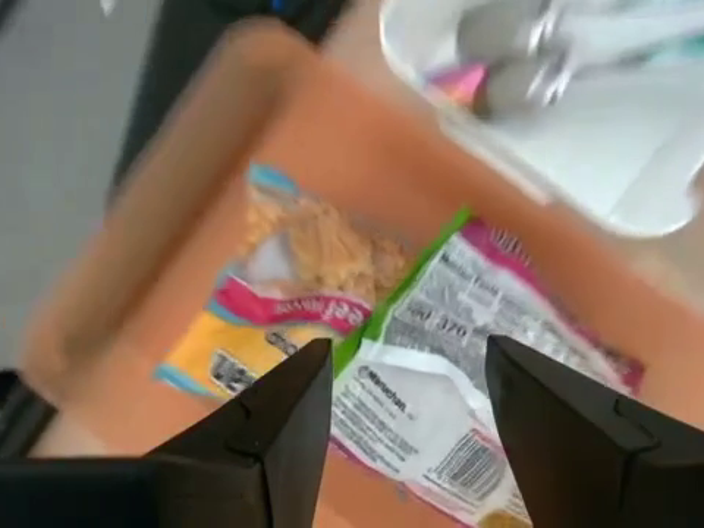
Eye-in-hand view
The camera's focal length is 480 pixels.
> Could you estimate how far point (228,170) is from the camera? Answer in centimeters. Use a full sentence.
The depth of point (228,170) is 26.2 cm.
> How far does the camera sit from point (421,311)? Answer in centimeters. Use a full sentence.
The range from the camera to point (421,311) is 18.0 cm.
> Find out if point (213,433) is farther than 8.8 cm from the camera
No.
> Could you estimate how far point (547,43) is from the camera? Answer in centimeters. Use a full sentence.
The estimated depth of point (547,43) from the camera is 22.2 cm.
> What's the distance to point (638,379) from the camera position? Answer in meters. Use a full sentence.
The z-distance from the camera to point (638,379) is 0.232 m.
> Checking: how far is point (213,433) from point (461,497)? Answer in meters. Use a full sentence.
As the crow flies, point (213,433) to point (461,497) is 0.161 m.
